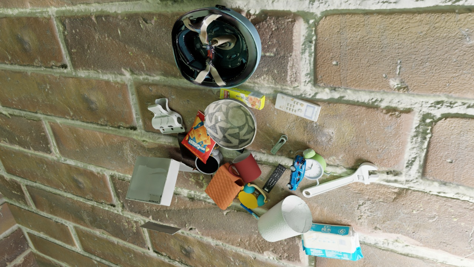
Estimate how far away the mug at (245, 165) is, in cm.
119.3
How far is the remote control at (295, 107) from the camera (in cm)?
102.6
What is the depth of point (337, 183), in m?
1.073
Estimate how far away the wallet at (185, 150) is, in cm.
130.3
